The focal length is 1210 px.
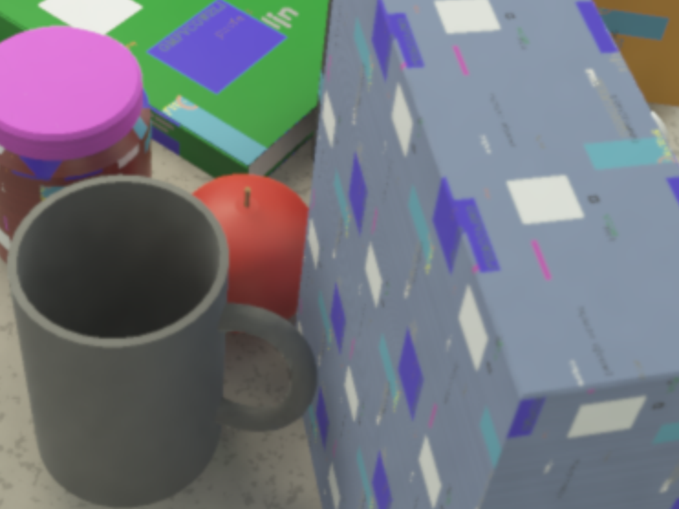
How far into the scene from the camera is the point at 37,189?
0.490 m

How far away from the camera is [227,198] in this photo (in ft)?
1.657

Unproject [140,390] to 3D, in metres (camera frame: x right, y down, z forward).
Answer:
(-0.068, 0.046, 0.421)

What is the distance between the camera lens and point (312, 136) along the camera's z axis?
0.617 metres

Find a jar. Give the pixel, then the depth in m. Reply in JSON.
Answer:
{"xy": [55, 119], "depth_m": 0.476}

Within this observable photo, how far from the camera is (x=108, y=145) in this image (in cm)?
48.7

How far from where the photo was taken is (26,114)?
1.565ft

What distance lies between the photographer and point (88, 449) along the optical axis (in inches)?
17.77

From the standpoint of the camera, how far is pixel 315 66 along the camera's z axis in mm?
618

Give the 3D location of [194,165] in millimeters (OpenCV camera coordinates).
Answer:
(-71, -44, 598)

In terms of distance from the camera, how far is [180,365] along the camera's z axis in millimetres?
421
